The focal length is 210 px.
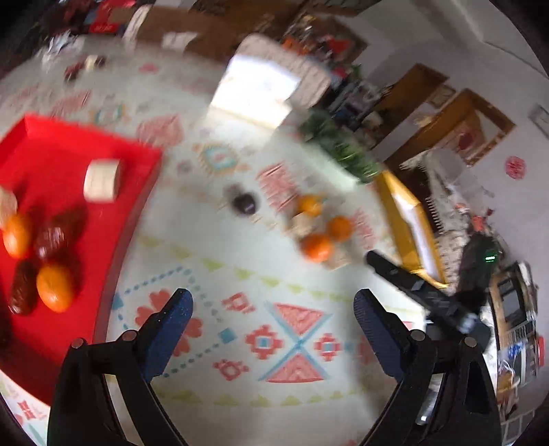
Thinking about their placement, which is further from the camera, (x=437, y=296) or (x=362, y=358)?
(x=362, y=358)

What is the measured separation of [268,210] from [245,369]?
17.9 centimetres

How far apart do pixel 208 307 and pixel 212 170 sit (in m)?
0.16

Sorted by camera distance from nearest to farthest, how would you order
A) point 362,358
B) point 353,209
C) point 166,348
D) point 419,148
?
point 166,348, point 362,358, point 353,209, point 419,148

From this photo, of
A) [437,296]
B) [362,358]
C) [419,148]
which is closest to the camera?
[437,296]

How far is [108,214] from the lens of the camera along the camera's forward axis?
14.6 cm

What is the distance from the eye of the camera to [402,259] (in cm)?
38.9

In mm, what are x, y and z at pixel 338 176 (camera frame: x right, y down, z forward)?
(134, -114, 416)

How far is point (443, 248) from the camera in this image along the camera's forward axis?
0.65 m

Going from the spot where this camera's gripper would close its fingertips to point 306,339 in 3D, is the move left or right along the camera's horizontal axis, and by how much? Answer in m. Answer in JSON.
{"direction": "right", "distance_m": 0.033}

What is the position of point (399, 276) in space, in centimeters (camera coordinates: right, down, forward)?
(12.5, 4.5, 18.1)

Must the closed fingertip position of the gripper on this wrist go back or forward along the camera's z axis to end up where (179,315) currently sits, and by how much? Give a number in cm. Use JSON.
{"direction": "back", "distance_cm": 4.2}

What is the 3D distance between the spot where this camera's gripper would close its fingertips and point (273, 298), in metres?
0.08

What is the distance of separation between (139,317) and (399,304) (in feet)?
1.26

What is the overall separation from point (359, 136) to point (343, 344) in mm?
3575

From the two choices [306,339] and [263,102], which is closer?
[306,339]

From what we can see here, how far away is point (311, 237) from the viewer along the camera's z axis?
0.24 metres

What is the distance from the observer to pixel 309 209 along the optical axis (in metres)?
0.27

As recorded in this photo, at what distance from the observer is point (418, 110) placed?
213.7 centimetres

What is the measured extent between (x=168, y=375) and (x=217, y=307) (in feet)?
0.24

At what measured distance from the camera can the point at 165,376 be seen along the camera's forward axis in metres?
0.12

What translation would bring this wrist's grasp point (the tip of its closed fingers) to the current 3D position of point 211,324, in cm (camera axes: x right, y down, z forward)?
(-5.1, 4.2, 2.7)

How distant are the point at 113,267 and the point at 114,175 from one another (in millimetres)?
78

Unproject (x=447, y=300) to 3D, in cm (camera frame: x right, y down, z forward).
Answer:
(15.2, 6.1, 13.0)

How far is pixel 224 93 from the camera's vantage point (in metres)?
0.30

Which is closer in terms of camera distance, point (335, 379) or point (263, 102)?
point (335, 379)

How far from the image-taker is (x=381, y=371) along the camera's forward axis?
0.718ft
